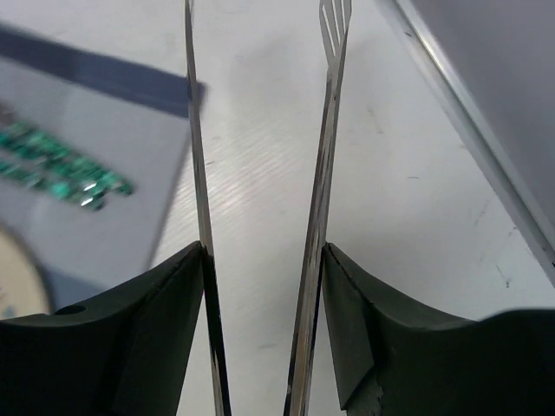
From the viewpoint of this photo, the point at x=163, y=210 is 11 inches away.
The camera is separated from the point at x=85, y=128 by 11 inches.
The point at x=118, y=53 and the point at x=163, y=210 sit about 6 inches from each other.
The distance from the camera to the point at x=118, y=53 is 11 inches.
